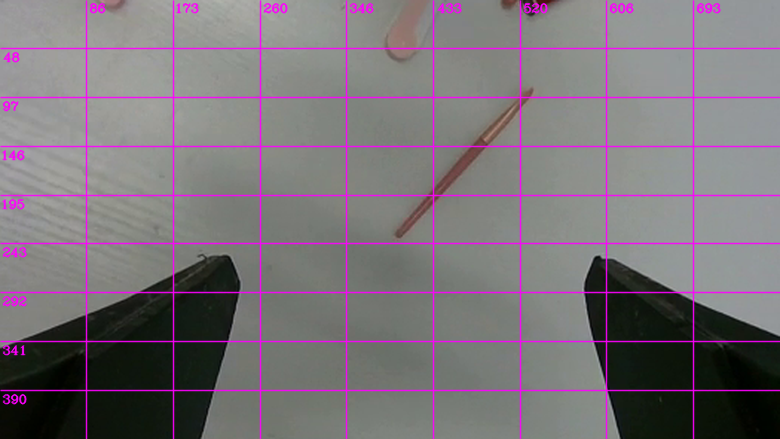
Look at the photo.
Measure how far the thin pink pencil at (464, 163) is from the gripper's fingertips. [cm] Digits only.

16.1

